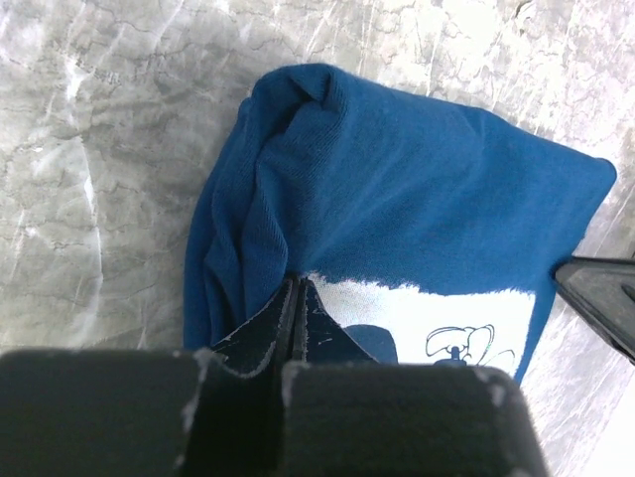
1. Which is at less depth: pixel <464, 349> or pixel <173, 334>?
pixel <173, 334>
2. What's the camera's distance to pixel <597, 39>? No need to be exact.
226 mm
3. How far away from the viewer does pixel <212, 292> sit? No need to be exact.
129 mm
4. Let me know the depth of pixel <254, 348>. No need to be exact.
81 mm
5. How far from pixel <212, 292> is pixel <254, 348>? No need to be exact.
53 mm
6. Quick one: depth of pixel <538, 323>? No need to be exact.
247 mm
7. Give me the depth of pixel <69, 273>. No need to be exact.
113 mm
